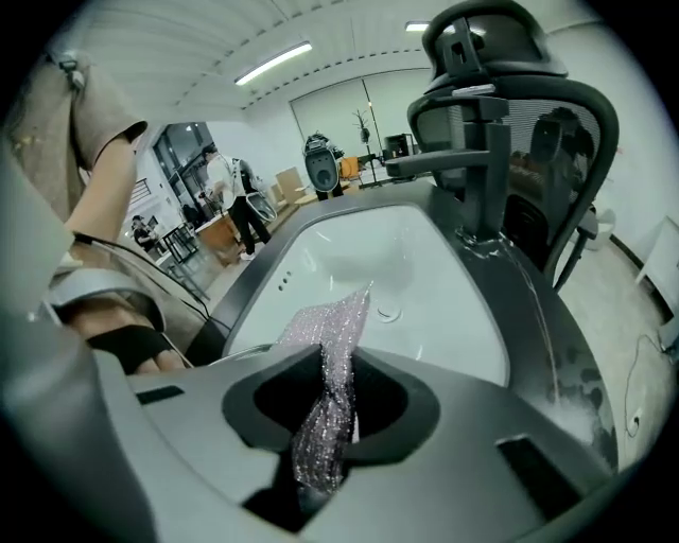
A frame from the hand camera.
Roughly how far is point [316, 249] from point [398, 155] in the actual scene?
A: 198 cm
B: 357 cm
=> B
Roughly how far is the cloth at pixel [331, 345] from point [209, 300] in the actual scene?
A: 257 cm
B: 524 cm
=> A
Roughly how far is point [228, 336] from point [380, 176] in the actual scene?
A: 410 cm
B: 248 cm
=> A
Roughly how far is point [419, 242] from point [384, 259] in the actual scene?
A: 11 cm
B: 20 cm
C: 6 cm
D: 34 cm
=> A
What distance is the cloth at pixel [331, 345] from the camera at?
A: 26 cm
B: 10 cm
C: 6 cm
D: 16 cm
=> B
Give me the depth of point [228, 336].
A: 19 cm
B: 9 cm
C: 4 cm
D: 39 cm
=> A
